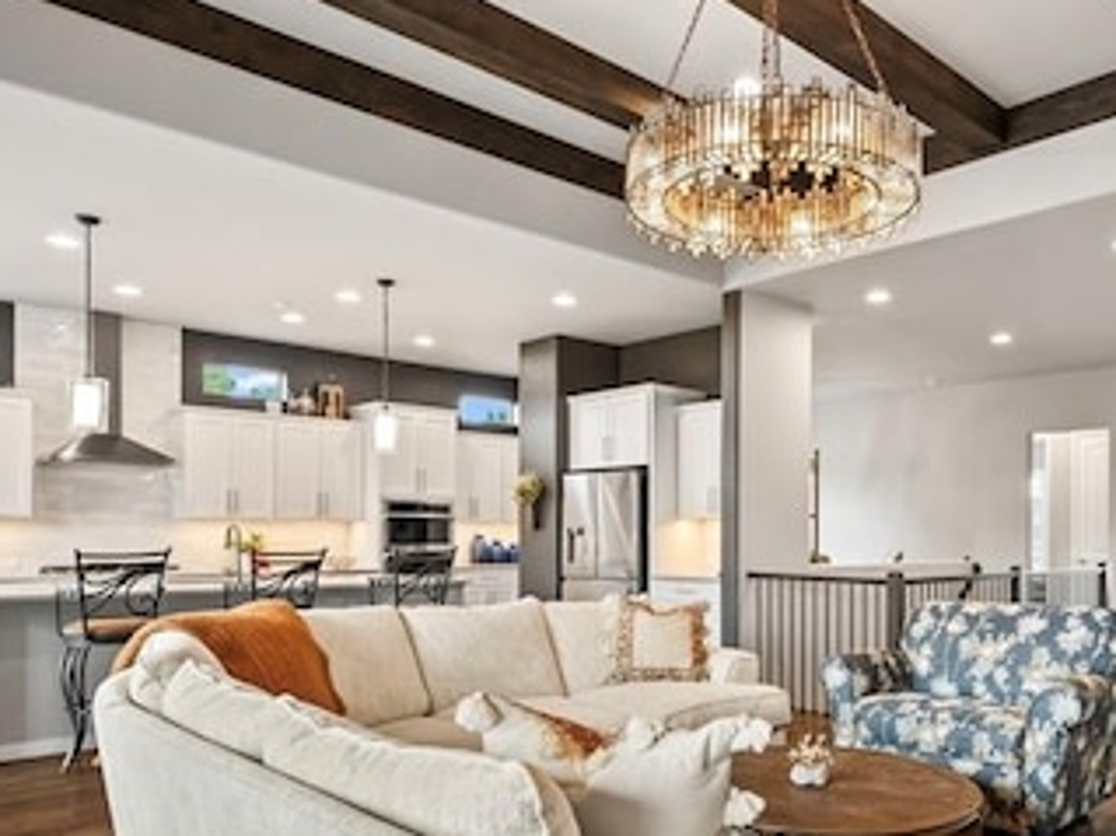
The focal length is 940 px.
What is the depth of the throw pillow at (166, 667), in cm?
230.1
